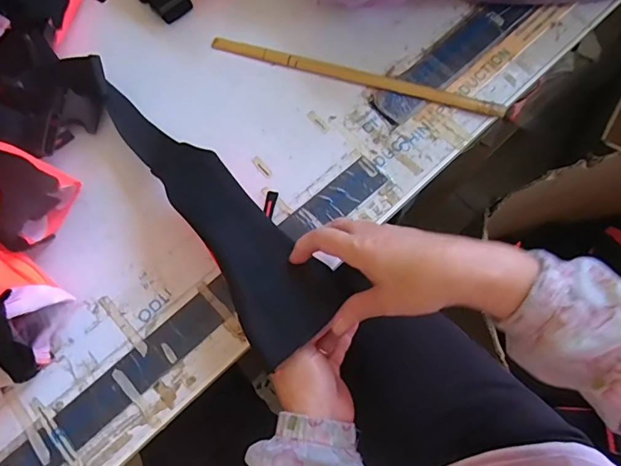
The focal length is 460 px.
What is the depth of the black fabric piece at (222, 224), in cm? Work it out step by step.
Edges: (109, 83), (284, 361)
True size: about 31.5 cm
Apparent size = sqrt((284 - 109)^2 + (361 - 83)^2) = 328 px
Depth = focal length * true size / apparent size = 460 * 31.5 / 328 = 44.2 cm
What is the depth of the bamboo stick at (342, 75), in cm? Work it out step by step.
Edges: (212, 42), (507, 112)
True size: about 34.3 cm
Apparent size = sqrt((507 - 212)^2 + (112 - 42)^2) = 303 px
Depth = focal length * true size / apparent size = 460 * 34.3 / 303 = 52.1 cm
